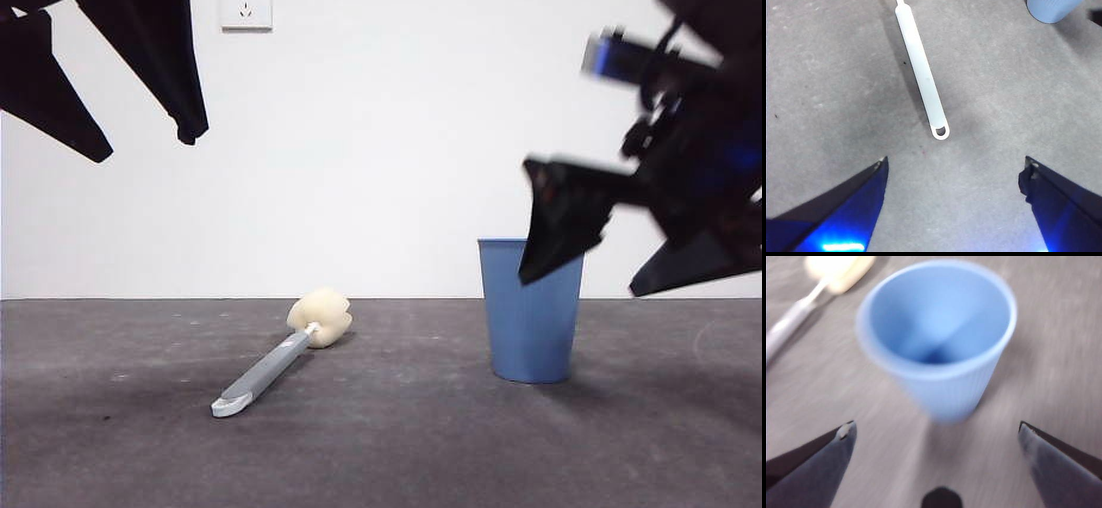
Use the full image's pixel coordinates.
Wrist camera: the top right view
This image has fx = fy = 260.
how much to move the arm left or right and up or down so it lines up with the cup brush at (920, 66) 0.04 m left, then 0.02 m up.
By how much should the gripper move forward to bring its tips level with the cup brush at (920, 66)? 0.18 m.
